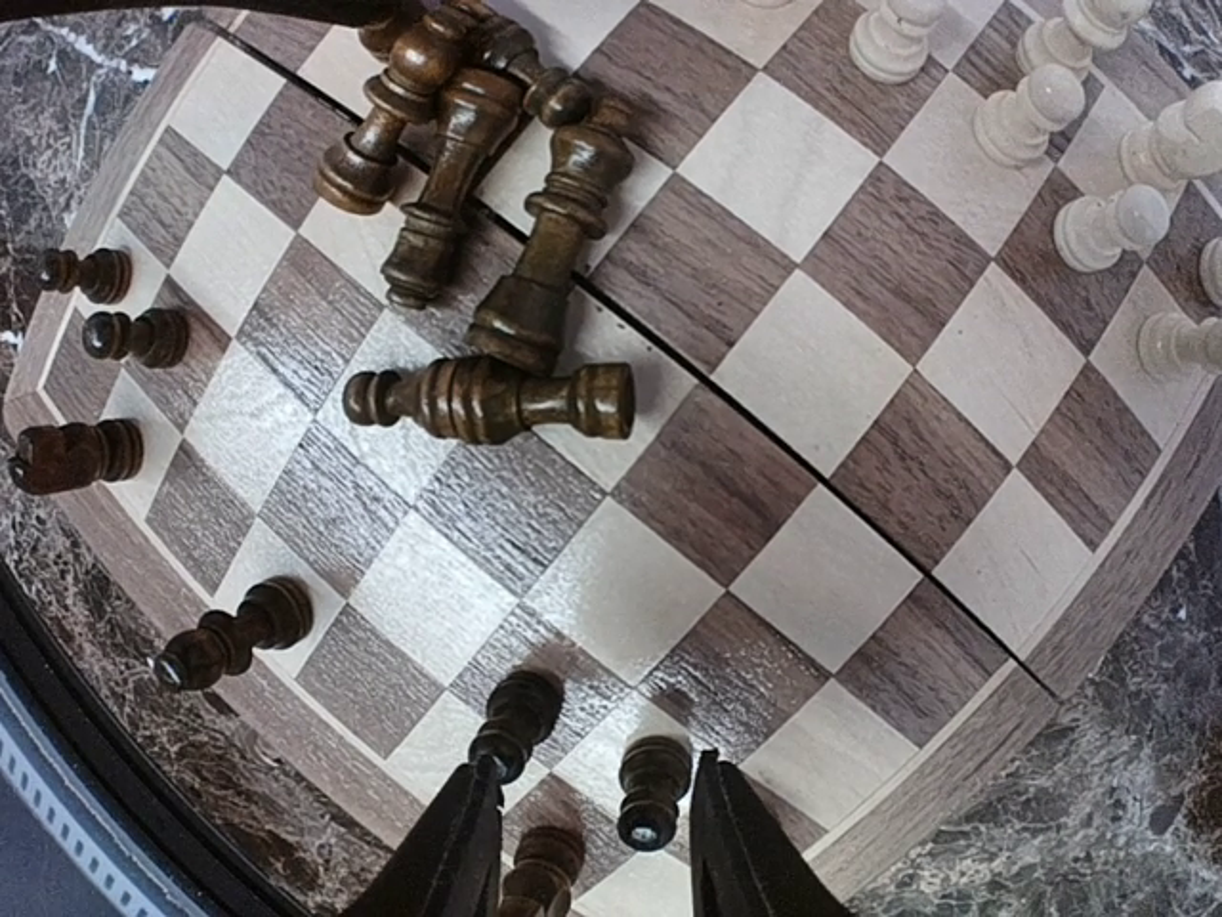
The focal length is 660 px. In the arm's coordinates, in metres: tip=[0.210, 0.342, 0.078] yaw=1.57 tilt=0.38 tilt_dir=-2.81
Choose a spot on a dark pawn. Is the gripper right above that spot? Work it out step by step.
Dark pawn: at (273, 619)
Spot straight below the gripper: (621, 686)
Error right in the picture ≈ -0.077 m
Error up in the picture ≈ 0.014 m
Picture right, in the arm's axes = (cos(yaw), sin(yaw)) = (cos(1.57), sin(1.57)) = (0.001, 1.000)
Picture up, in the arm's axes = (-sin(yaw), cos(yaw)) = (-1.000, 0.001)
Move = error right × picture right + error up × picture up = -0.077 × (0.001, 1.000) + 0.014 × (-1.000, 0.001) = (-0.014, -0.077) m
New position = tip + move = (0.210, 0.342) + (-0.014, -0.077) = (0.196, 0.265) m
Length of the move = √((-0.014)² + (-0.077)²) = 0.078 m
Lined up (within 0.02 m)? 0.078 ≥ 0.02, so no
